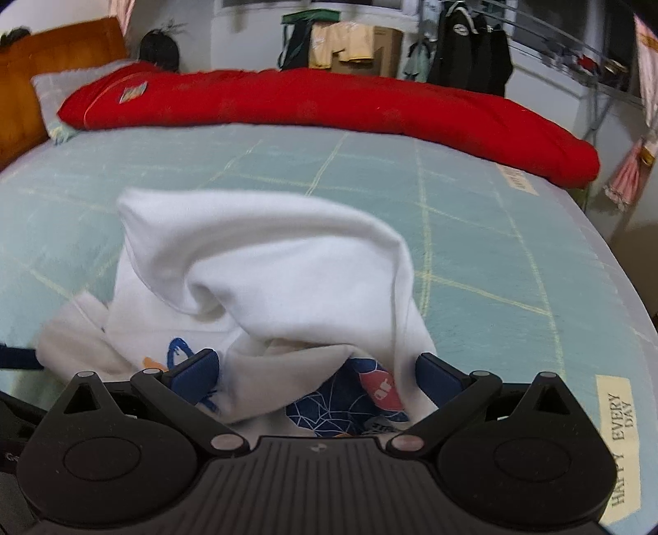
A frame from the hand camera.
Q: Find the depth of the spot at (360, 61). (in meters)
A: Maybe 1.367 meters.
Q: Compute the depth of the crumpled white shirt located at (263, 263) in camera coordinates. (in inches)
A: Estimated at 4.4 inches.
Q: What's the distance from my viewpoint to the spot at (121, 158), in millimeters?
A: Close to 513 millimeters.
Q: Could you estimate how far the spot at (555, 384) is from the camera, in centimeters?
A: Estimated at 6.9 centimeters.
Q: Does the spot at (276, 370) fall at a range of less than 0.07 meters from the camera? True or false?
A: False
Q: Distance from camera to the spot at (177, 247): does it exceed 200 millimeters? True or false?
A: False
